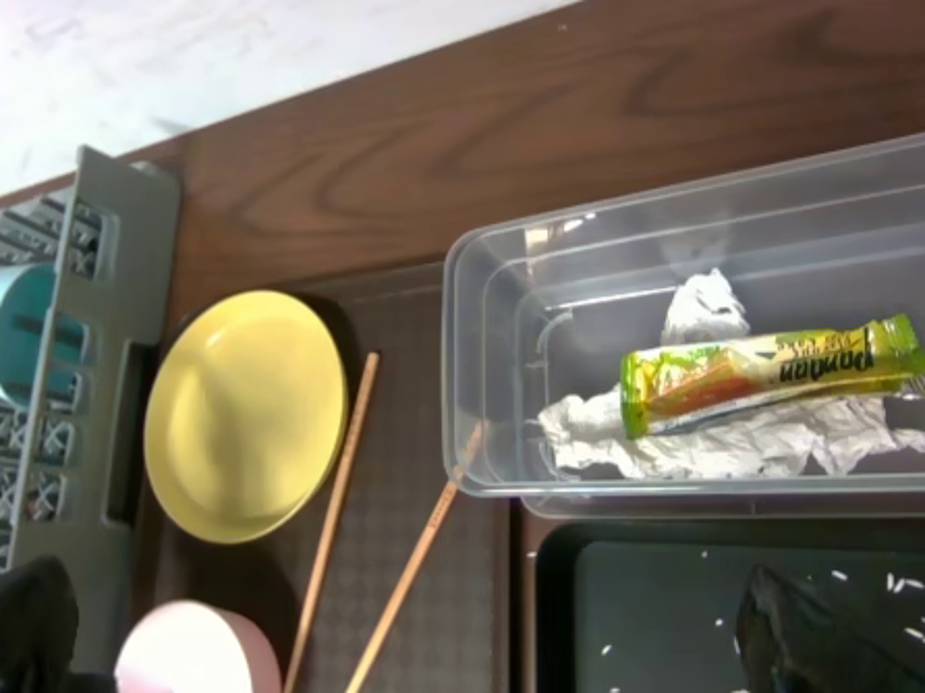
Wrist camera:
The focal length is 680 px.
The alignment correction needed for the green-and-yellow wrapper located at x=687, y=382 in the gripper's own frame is 142 mm right and 72 mm down.
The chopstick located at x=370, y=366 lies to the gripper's left.
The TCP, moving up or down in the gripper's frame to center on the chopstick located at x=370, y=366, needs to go 118 mm down.
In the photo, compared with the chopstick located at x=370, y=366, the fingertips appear lower.
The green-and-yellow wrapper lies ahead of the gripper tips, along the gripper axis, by 229 mm.
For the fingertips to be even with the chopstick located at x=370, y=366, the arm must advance 351 mm.
